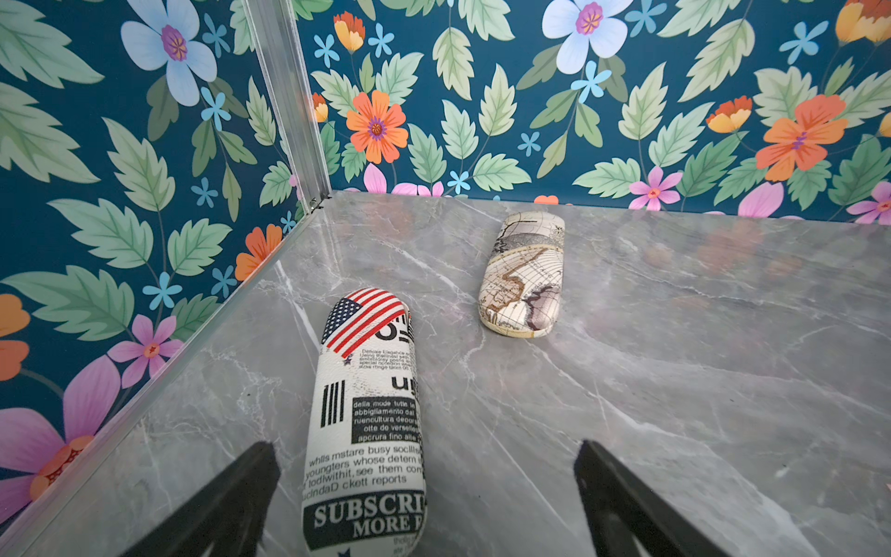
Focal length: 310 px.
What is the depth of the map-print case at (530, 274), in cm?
24.0
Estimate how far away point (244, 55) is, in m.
0.349
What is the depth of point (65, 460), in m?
0.209
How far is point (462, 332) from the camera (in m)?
0.257
